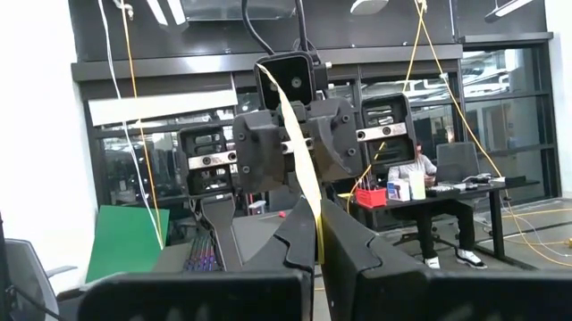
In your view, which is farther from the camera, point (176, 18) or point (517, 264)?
point (517, 264)

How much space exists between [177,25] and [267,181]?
2622 millimetres

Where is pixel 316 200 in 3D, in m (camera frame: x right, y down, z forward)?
(0.008, 0.014, 0.098)

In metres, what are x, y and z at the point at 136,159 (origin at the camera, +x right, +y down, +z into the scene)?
(-1.852, -0.012, 3.422)

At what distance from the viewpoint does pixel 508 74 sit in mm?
4343

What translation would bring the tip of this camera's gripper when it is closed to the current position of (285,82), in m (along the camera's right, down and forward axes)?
(-0.016, -0.086, 0.141)

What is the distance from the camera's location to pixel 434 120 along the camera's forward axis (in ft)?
12.839

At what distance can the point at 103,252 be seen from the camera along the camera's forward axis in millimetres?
2907

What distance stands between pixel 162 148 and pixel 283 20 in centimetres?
211.7

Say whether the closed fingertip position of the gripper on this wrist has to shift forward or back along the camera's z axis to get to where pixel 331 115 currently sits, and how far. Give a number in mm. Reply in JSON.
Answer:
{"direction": "forward", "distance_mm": 102}

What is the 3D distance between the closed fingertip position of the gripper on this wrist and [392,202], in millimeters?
2302

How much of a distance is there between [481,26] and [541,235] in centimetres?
285.3

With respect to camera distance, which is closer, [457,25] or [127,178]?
[127,178]

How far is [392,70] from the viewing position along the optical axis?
3781mm

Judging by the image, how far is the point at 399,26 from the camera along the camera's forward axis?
12.151ft

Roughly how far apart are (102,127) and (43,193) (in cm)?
109.7

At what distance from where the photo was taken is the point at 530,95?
4425mm

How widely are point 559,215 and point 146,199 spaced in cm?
518.7

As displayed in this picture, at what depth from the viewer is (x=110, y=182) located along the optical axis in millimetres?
3386

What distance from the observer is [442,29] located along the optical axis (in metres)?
3.843

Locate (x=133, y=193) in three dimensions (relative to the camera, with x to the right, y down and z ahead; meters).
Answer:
(-1.897, 0.395, 3.444)

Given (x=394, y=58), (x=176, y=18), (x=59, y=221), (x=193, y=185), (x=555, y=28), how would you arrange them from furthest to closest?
(x=555, y=28)
(x=394, y=58)
(x=59, y=221)
(x=176, y=18)
(x=193, y=185)

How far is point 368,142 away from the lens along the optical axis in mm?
230

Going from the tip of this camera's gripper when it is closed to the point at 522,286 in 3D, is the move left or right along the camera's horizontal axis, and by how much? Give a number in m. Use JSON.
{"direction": "right", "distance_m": 0.018}

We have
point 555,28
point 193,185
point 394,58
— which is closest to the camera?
point 193,185

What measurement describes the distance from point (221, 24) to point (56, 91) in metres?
1.838

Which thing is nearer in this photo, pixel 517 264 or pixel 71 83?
pixel 517 264
